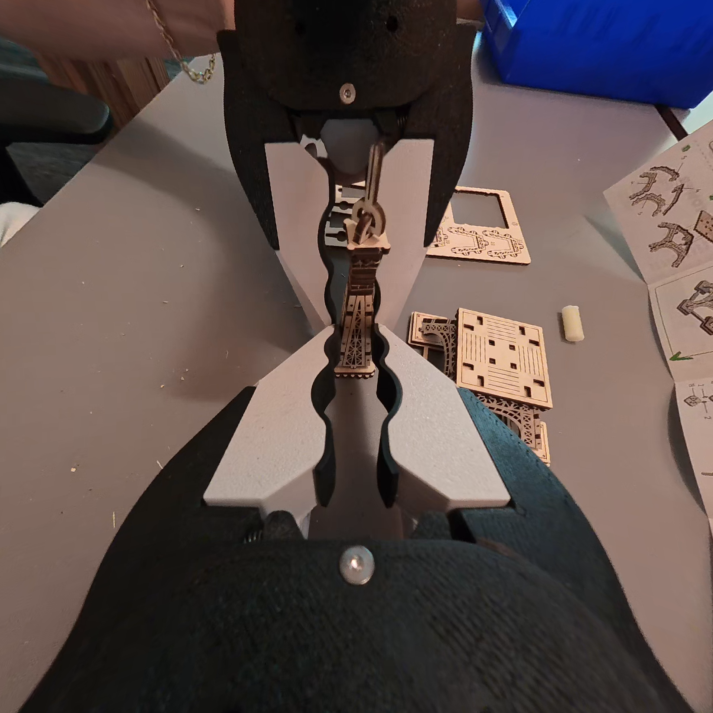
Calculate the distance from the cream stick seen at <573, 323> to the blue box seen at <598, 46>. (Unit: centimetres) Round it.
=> 39 centimeters or so.
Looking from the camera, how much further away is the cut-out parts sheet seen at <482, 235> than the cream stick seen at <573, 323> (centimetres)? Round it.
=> Depth difference is 4 centimeters.
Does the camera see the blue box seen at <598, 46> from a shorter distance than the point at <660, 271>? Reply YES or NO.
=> NO.
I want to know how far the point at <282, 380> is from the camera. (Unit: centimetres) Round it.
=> 10 centimeters.
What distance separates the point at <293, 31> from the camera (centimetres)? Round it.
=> Maybe 10 centimeters.
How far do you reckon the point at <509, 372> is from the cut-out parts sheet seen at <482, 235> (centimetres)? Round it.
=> 15 centimeters
